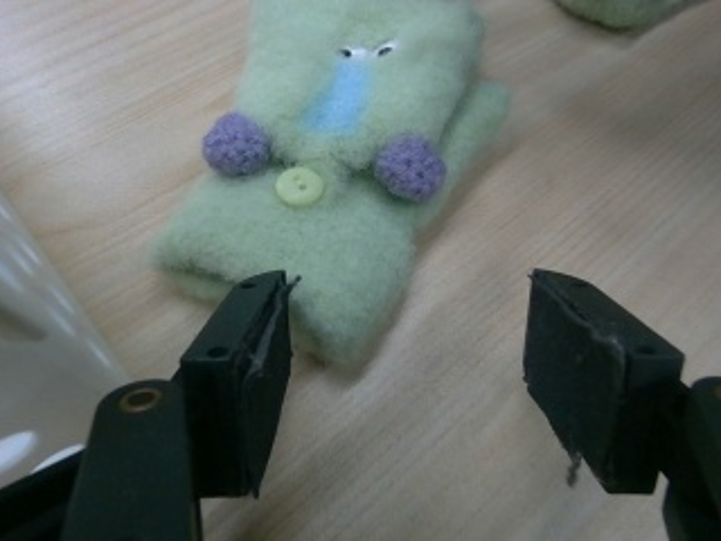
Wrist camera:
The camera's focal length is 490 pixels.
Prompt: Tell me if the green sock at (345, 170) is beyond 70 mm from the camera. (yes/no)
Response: yes

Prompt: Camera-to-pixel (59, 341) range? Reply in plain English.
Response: Its depth is about 112 mm.

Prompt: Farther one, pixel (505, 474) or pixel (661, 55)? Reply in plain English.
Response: The more distant is pixel (661, 55).

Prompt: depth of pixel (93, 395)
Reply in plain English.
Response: It's 106 mm away.

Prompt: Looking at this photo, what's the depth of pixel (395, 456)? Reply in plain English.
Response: Close to 105 mm.

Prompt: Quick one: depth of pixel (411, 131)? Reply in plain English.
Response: About 120 mm from the camera.

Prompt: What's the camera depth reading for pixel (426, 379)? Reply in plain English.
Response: Somewhere near 112 mm.

